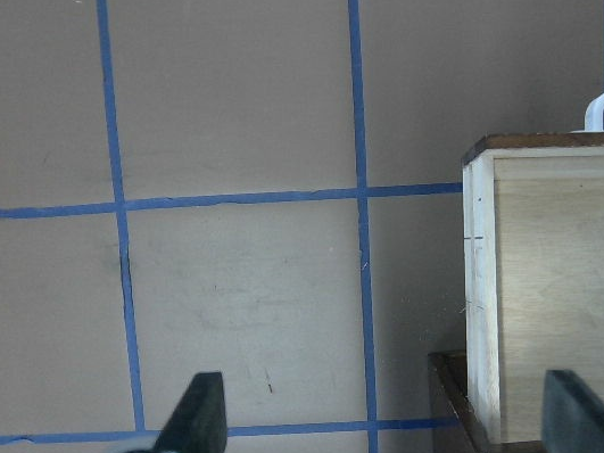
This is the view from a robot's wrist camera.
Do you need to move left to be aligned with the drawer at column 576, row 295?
No.
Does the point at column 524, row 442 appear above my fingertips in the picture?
No.
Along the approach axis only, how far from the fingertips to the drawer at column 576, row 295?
Approximately 9.7 inches.
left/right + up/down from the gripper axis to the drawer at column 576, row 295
Right: 6.3 inches, then down: 1.9 inches.
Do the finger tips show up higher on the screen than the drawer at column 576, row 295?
No.
